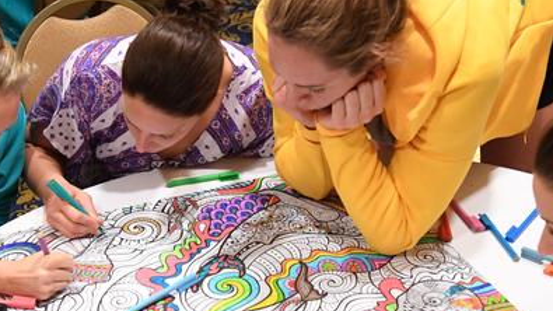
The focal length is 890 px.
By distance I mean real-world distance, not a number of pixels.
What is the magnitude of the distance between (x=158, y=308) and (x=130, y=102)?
48 cm

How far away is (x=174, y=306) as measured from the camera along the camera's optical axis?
5.05ft

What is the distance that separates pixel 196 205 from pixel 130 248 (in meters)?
0.19

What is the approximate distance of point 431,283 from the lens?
161 centimetres

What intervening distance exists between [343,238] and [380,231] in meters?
0.11

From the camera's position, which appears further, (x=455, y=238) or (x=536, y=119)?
(x=536, y=119)

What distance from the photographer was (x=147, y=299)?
154 centimetres

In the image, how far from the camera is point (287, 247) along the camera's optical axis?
5.58 feet

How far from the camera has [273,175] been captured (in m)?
1.94

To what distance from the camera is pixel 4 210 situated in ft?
6.90

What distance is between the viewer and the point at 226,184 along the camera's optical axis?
1.90 metres

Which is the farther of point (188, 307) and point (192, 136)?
point (192, 136)

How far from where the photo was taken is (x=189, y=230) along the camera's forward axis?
5.70 ft

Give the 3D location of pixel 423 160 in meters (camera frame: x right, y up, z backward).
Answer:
(0.27, -0.01, -1.67)

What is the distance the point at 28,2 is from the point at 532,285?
6.49ft

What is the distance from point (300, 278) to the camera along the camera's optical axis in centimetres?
162

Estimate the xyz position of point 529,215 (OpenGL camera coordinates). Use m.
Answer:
(0.50, -0.12, -1.78)

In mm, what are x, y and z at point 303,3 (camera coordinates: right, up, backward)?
(46, 263, -1542)

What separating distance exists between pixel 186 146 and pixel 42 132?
343 millimetres

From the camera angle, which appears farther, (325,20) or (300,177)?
(300,177)

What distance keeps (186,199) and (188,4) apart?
408mm
